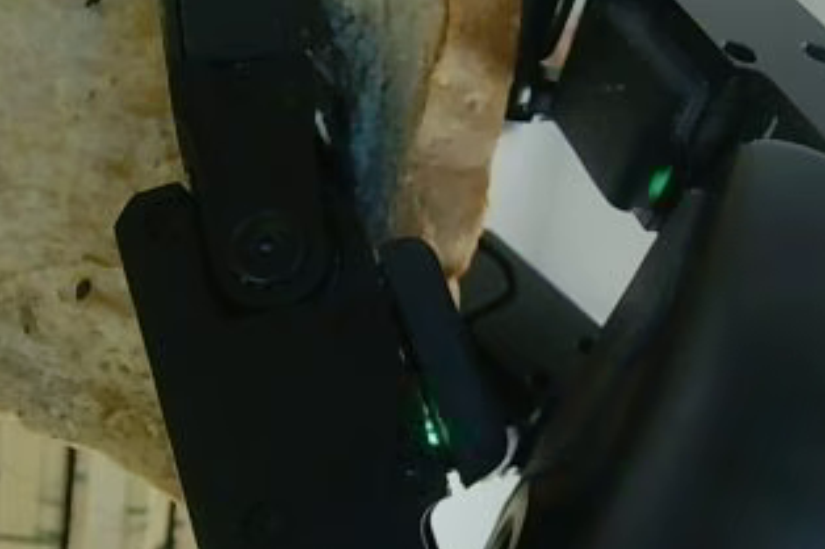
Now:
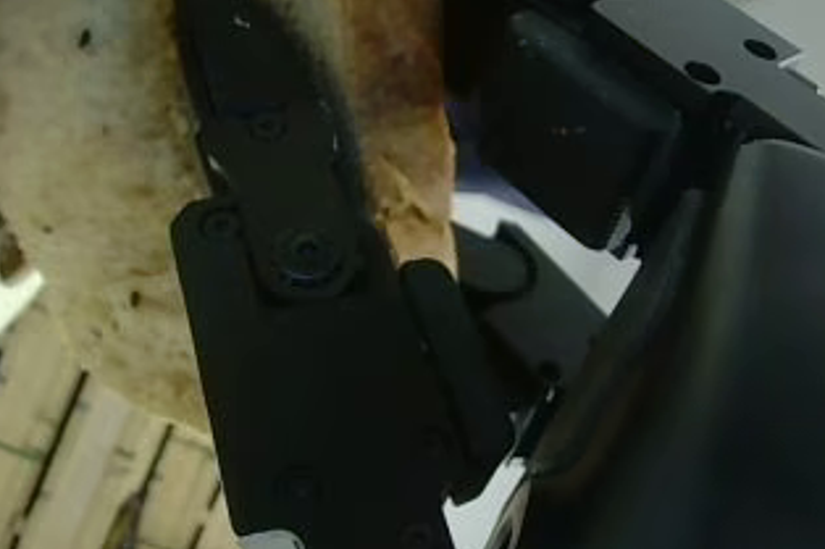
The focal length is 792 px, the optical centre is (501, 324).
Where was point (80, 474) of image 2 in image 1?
[99, 543]
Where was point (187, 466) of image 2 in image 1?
hidden
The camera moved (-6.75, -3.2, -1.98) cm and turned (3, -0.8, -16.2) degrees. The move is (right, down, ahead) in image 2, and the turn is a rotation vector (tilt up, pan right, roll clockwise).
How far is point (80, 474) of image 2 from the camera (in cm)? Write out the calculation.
Match in image 1: (99, 543)
Lens distortion: small
Corrected for the turn = (99, 543) rotated by (-3, 0.8, 16.2) degrees = (57, 465)
Disparity in x = 57 − 80 = -23 px
Pixels from centre = 57 − 501 = -444 px
Depth = (focal length × move right − pixels from centre × move ahead) / disparity = (792 × (-6.75) − (-444) × (-1.98)) / (-23) = (-5346 − 879.12) / (-23) = -6225.12 / (-23) = 270.7 cm
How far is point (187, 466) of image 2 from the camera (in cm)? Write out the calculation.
Match in image 1: hidden, so can't triangulate
Depth ≈ 278.9 cm
